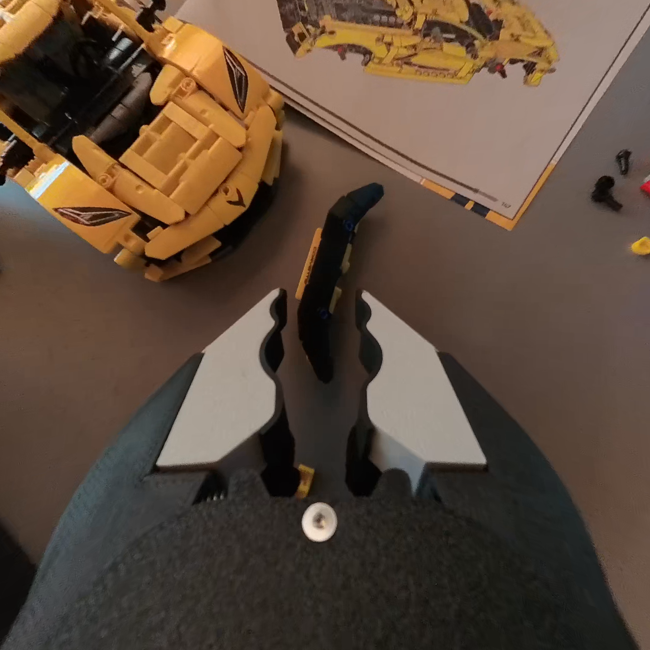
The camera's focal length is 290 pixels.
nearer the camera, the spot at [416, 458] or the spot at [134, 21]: The spot at [416, 458]
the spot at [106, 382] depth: 17 centimeters
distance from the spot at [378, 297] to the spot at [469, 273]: 5 centimeters
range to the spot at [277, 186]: 18 centimeters
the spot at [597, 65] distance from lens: 17 centimeters
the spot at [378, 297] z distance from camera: 16 centimeters
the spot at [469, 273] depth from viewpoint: 16 centimeters
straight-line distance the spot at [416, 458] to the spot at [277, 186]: 17 centimeters
